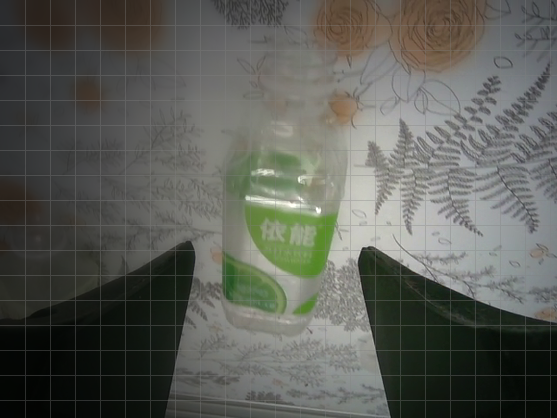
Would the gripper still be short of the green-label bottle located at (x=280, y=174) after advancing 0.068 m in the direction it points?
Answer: no
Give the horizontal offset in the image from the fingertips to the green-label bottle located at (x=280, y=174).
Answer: right 0.002 m
